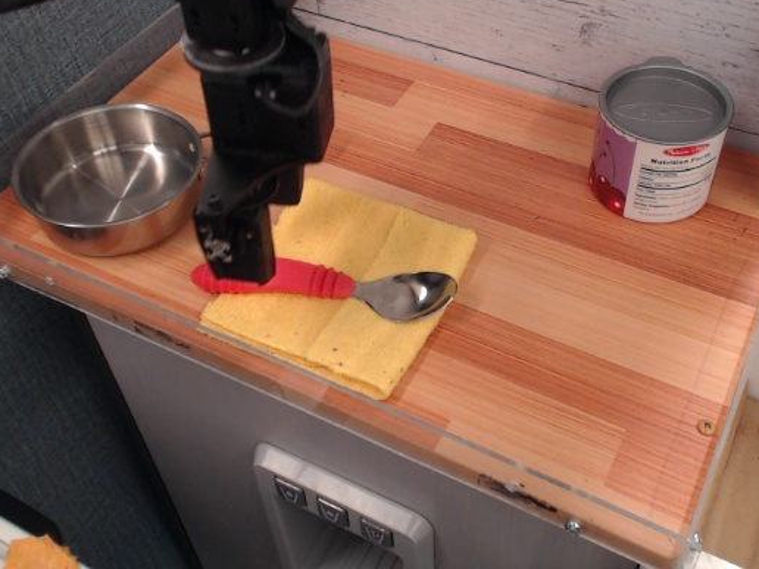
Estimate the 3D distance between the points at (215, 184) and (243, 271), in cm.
5.6
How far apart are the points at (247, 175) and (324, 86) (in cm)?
4.7
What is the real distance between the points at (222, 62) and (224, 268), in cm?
10.1
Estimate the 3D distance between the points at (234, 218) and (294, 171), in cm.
7.4
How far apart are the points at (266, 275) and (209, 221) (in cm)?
4.0
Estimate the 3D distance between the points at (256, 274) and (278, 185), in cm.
5.8
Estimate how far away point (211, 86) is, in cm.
34.9
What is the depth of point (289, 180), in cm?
43.4
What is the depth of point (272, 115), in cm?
35.5
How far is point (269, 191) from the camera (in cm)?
44.1
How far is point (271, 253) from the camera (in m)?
0.386
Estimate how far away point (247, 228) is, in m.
0.363
